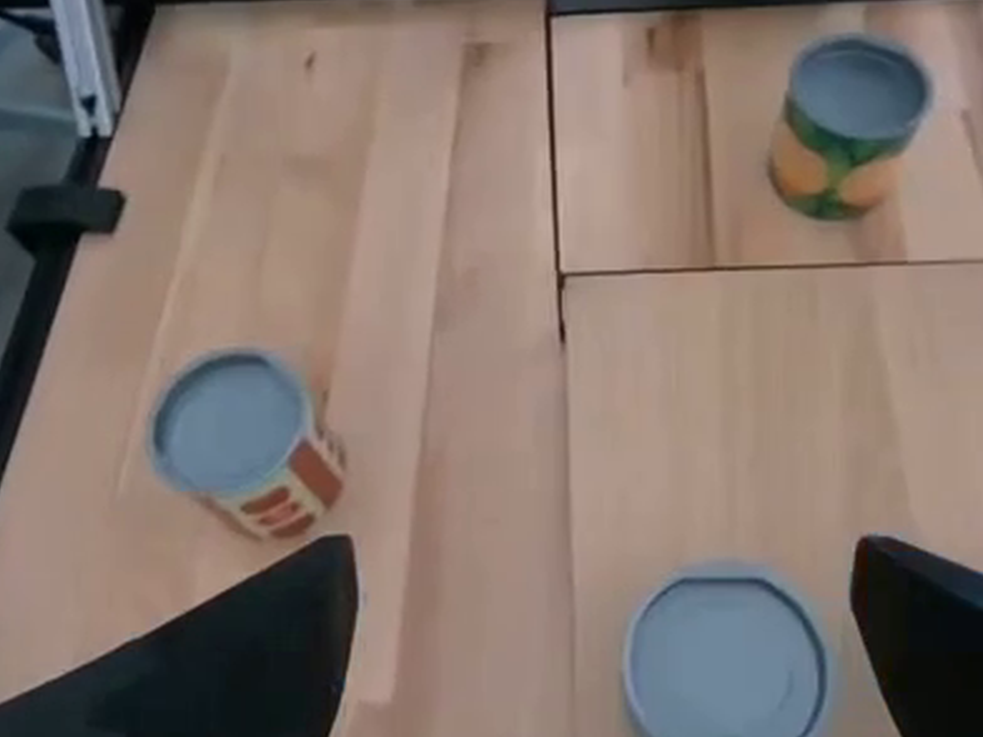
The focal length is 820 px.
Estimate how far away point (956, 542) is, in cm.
29.3
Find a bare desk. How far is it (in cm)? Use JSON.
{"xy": [422, 347], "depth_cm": 39.1}
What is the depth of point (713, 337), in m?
0.334
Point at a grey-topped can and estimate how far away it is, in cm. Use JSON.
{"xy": [728, 668], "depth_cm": 25.5}
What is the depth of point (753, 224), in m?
0.410
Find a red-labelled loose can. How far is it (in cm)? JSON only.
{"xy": [239, 442], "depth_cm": 31.4}
